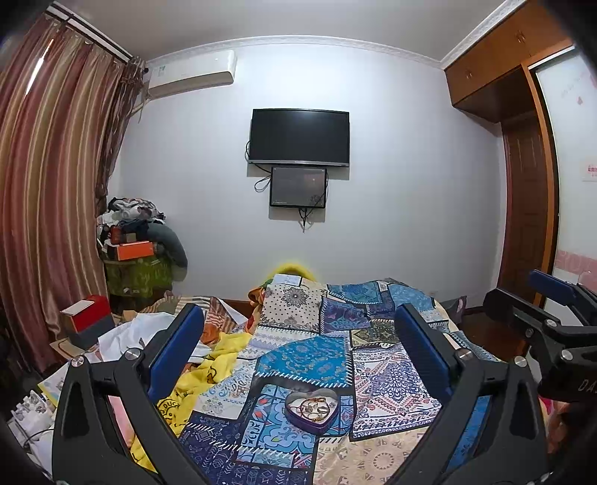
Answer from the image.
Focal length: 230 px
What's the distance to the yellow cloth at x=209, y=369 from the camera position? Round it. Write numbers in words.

Fifty-two centimetres

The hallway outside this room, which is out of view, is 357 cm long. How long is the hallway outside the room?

The hallway is 357 cm long.

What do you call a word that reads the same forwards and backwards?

A palindrome

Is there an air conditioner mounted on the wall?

Yes, there is a white air conditioner high up on the wall.

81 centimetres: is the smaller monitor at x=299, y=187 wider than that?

No

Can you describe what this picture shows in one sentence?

A robot's gripper arms reach over a bed with a blue patchwork cover in a cluttered bedroom, with two dark screens on the white wall and striped curtains on the left.

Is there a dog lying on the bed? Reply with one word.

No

